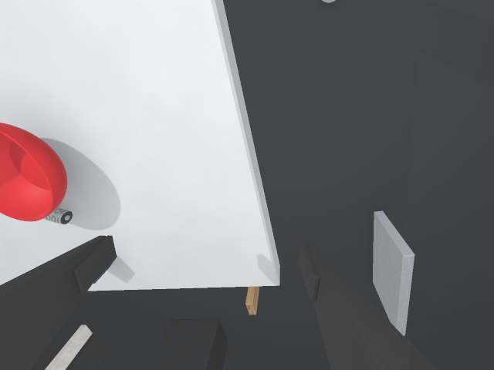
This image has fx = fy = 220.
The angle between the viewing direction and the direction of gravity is 28 degrees.
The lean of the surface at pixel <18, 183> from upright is 45 degrees.
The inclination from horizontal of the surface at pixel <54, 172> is 78 degrees.
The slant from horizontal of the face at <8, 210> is 83 degrees.
